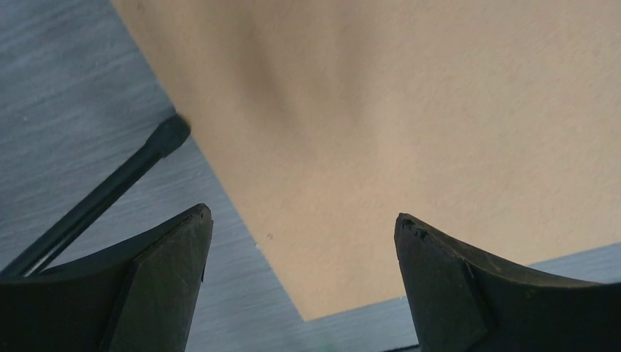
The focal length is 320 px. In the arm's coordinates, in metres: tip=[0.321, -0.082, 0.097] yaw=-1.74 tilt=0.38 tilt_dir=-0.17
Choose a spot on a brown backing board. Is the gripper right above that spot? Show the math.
Brown backing board: at (371, 109)
Going straight down, the gripper lands at: (305, 144)
Gap right in the picture ≈ 0.045 m
Gap up in the picture ≈ 0.026 m
Picture right, in the arm's axes = (cos(yaw), sin(yaw)) = (cos(-1.74), sin(-1.74)) = (-0.168, -0.986)
Picture up, in the arm's axes = (-sin(yaw), cos(yaw)) = (0.986, -0.168)
Move = gap right × picture right + gap up × picture up = 0.045 × (-0.168, -0.986) + 0.026 × (0.986, -0.168) = (0.018, -0.049) m
Goal = tip + move = (0.321, -0.082) + (0.018, -0.049) = (0.339, -0.131) m
Length of the move = √(0.018² + (-0.049)²) = 0.052 m
Lined up (within 0.02 m)? 0.052 ≥ 0.02, so no
